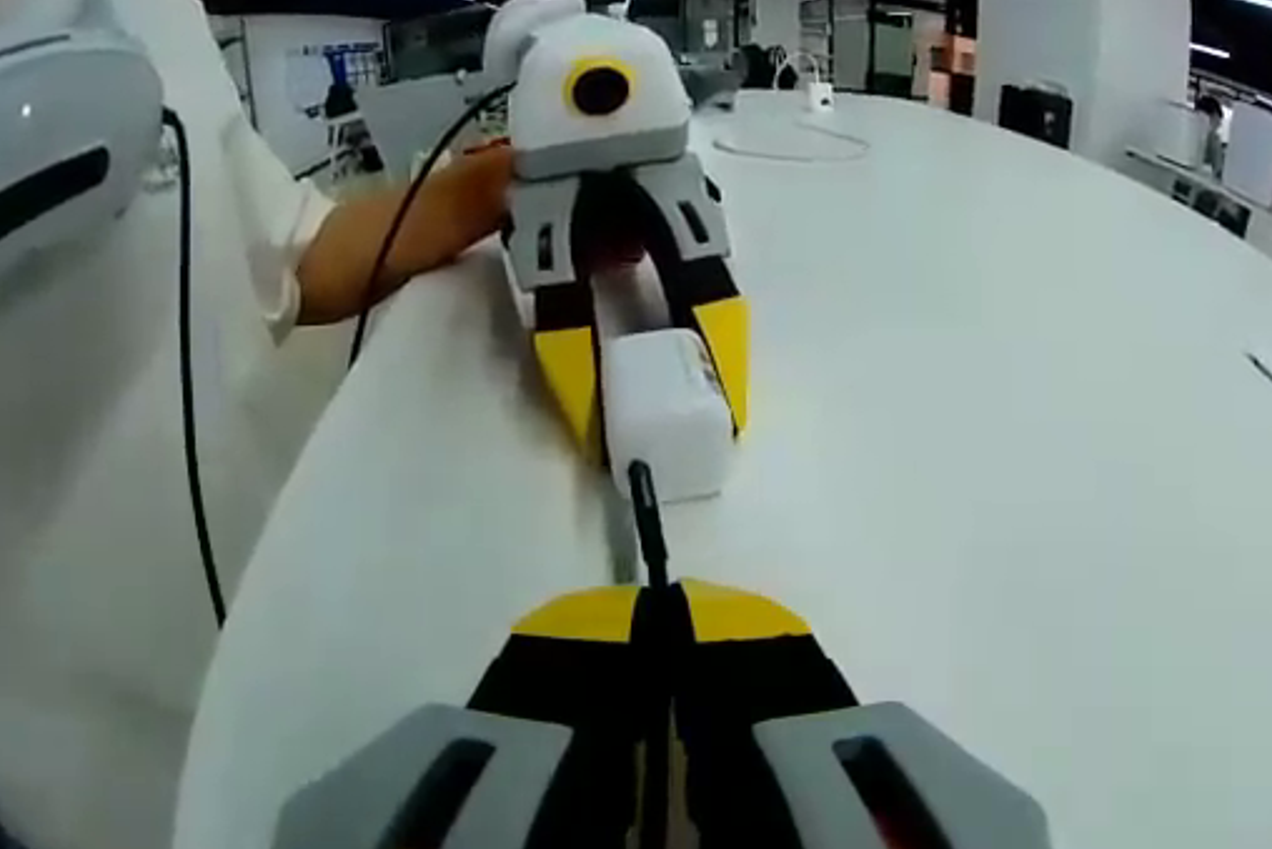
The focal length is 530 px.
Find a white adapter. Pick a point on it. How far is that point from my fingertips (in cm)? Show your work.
Where the fingertips would meet: at (704, 570), depth ≈ 12.8 cm
White adapter: at (667, 414), depth ≈ 14.9 cm
Ahead = object depth - fingertip depth = 14.9 - 12.8 = 2.1 cm
Right of the fingertips ≈ -0.9 cm
Down from the fingertips ≈ -3.9 cm
Distance = √(ahead² + right² + down²) = √(2.1² + (-0.9)² + (-3.9)²) = 4.5 cm
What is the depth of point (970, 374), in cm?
21.5
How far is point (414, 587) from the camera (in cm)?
13.5
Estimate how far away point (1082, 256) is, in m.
0.34
